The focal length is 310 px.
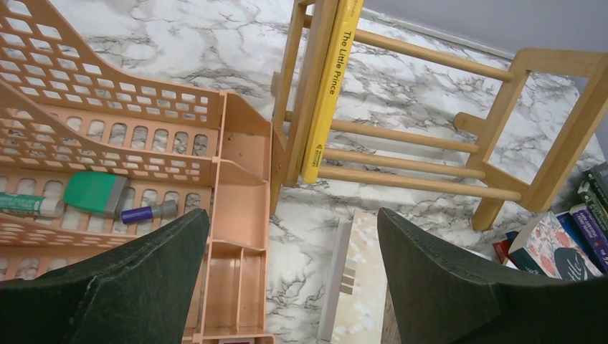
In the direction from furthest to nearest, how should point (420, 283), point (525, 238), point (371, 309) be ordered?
point (525, 238)
point (371, 309)
point (420, 283)

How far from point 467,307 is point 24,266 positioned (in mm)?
391

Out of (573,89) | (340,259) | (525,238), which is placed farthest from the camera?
(573,89)

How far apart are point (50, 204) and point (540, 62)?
0.62 meters

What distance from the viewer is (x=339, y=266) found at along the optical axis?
1.221 feet

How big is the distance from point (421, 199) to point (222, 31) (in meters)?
0.41

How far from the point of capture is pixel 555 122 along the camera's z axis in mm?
678

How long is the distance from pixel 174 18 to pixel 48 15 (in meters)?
0.24

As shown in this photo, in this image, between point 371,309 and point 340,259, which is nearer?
point 371,309

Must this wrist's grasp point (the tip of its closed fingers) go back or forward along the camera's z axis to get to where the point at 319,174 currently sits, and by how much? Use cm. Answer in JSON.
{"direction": "forward", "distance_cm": 19.1}

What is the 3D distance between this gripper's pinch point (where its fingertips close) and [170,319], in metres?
0.07

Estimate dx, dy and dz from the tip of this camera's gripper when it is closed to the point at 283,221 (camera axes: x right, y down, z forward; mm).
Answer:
(-23, 40, 253)

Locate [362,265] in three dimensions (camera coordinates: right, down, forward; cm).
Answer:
(6.6, 10.7, 36.9)

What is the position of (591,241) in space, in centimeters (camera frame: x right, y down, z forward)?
(44.7, 10.4, 48.2)

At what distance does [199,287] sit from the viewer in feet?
1.06

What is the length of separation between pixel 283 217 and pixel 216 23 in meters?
0.32

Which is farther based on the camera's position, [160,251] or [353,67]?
[353,67]

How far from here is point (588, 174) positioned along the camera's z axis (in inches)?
22.35

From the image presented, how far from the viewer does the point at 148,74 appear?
1.355ft

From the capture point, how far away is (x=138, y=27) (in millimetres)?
434

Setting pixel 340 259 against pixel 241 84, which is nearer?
pixel 340 259

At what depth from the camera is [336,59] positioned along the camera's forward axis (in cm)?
24.7

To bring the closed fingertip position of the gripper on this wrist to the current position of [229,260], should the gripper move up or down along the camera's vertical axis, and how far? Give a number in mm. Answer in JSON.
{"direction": "down", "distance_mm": 78}

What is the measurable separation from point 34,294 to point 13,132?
0.31 metres

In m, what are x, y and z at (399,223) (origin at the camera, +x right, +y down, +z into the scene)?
(0.036, 0.019, 0.121)

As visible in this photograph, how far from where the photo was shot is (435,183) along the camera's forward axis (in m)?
0.39

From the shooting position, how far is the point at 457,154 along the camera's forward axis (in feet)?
1.79
